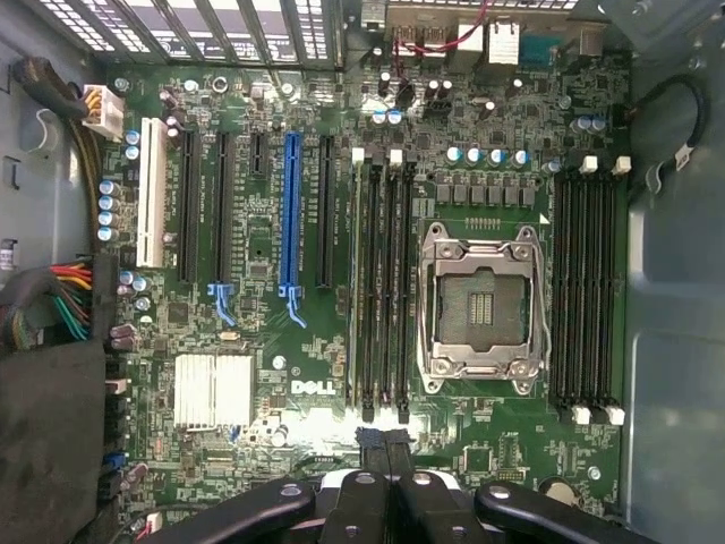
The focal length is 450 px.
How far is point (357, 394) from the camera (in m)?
0.270
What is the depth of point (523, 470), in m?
0.275
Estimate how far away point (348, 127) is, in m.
0.274
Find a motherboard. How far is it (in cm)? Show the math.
Pixel: (358, 248)
Edges: (122, 284), (624, 284)
Size in pixels = 624 - 122 = 502 px
Actual size: about 30.7 cm
Distance = focal length * actual size / size in pixels = 450 * 30.7 / 502 = 27.5 cm
